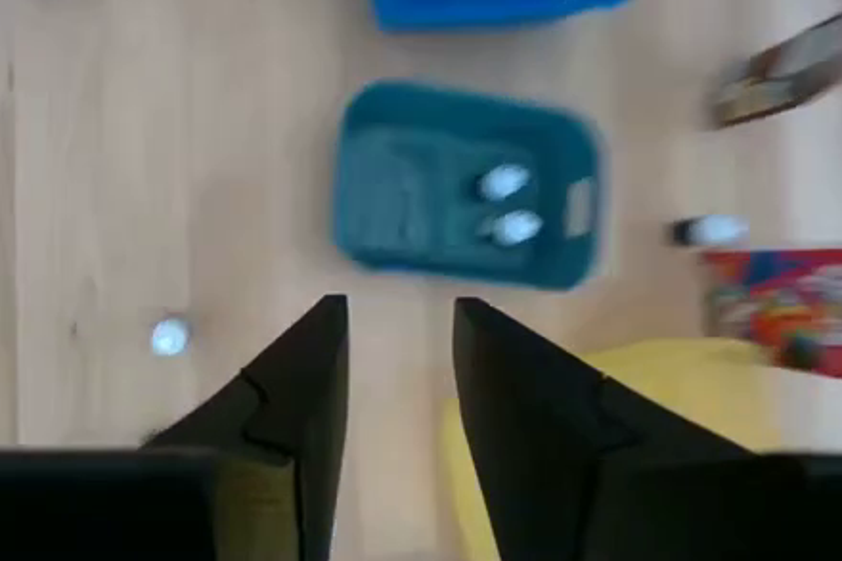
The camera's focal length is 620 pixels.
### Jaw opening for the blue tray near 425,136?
11.1 cm.

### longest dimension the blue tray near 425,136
15.5 cm.

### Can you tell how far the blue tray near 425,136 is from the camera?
39.2 cm.

